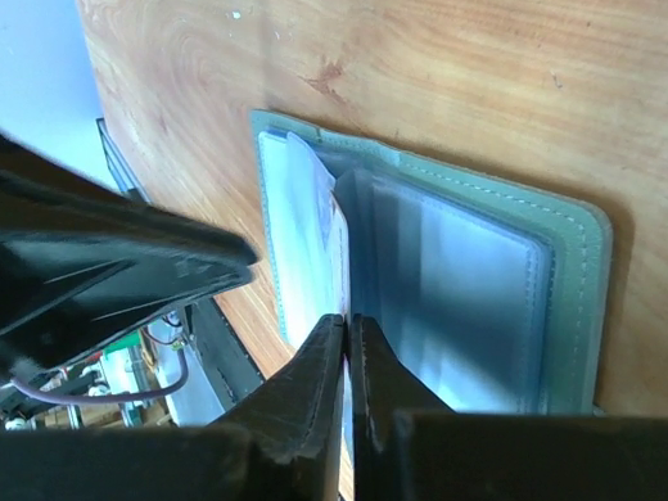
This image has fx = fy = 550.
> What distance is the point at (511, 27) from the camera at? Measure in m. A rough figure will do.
0.10 m.
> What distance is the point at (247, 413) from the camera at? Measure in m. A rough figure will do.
0.08 m.
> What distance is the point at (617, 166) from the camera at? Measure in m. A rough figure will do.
0.09 m.
